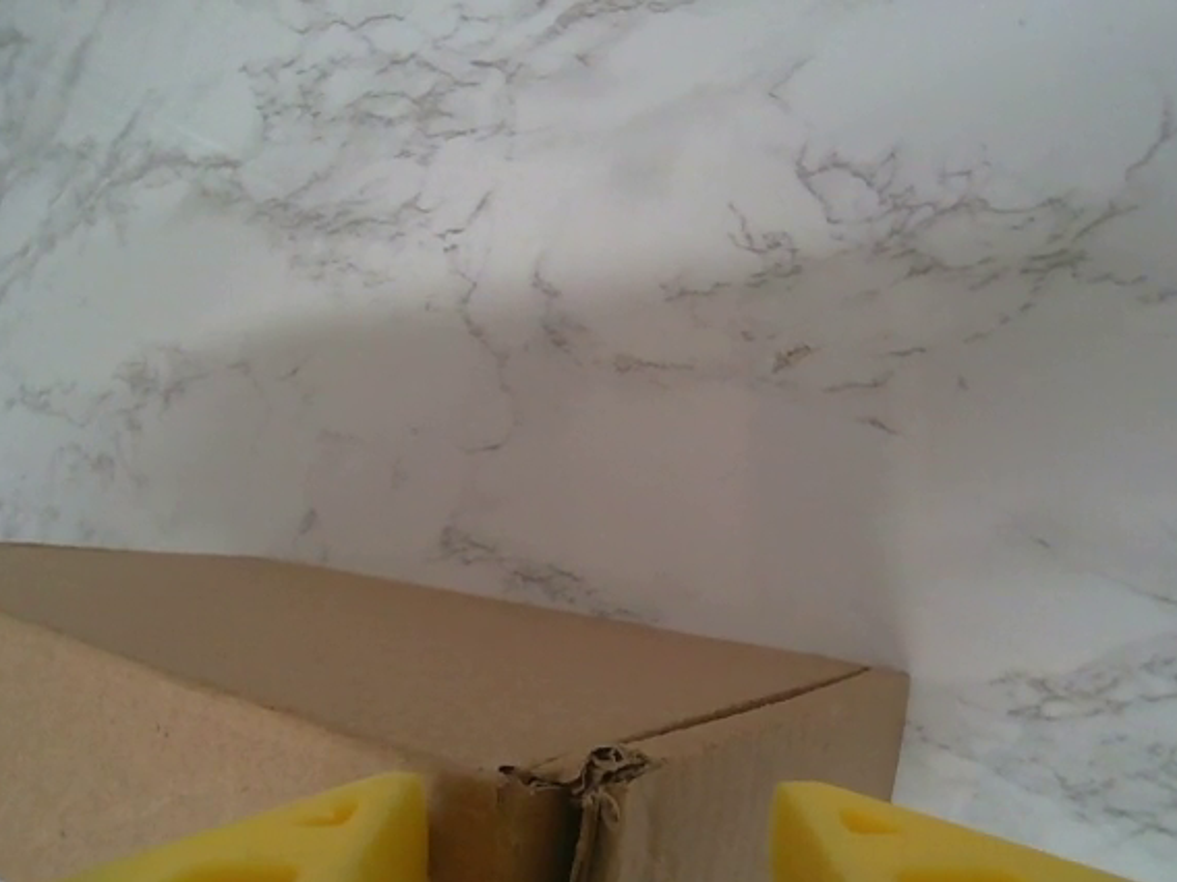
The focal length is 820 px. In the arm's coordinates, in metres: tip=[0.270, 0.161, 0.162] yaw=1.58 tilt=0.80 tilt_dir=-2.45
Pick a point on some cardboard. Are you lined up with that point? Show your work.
Cardboard: at (131, 698)
Going straight down, the gripper lands at: (602, 817)
Offset right in the picture: about -0.087 m
Offset up in the picture: about 0.010 m
Picture right, in the arm's axes = (cos(yaw), sin(yaw)) = (cos(1.58), sin(1.58)) = (-0.009, 1.000)
Picture up, in the arm's axes = (-sin(yaw), cos(yaw)) = (-1.000, -0.009)
Move = offset right * picture right + offset up * picture up = -0.087 * (-0.009, 1.000) + 0.010 * (-1.000, -0.009) = (-0.009, -0.087) m
Target = tip + move = (0.270, 0.161) + (-0.009, -0.087) = (0.261, 0.074) m
Distance to move = sqrt((-0.009)^2 + (-0.087)^2) = 0.087 m
Lined up (within 0.02 m)? 0.087 >= 0.02, so no
